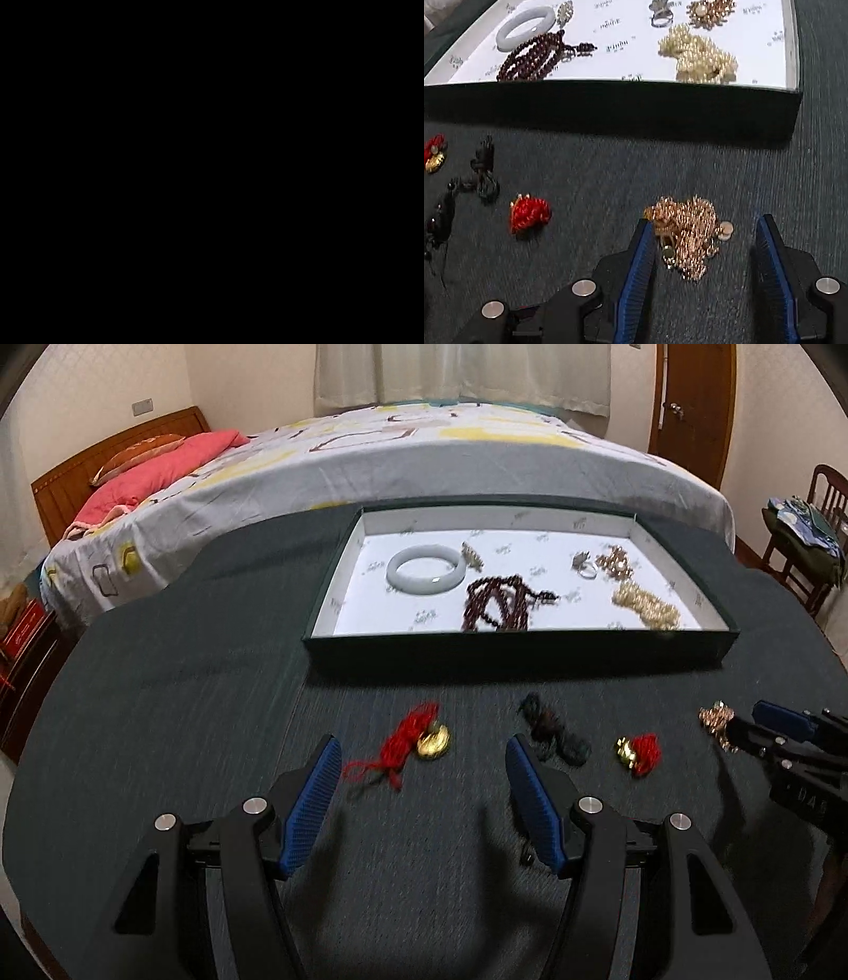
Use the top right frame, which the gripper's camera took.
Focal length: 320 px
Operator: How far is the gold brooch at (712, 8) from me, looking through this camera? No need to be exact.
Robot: It's roughly 22 centimetres from the lens.
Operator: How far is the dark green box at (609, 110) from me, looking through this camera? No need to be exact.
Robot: It's roughly 18 centimetres from the lens.
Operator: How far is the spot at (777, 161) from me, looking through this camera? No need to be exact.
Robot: It's roughly 15 centimetres from the lens.
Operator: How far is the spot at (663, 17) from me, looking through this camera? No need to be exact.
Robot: It's roughly 25 centimetres from the lens.
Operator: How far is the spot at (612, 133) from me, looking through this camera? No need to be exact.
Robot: It's roughly 19 centimetres from the lens.
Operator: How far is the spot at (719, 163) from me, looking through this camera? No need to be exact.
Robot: It's roughly 16 centimetres from the lens.
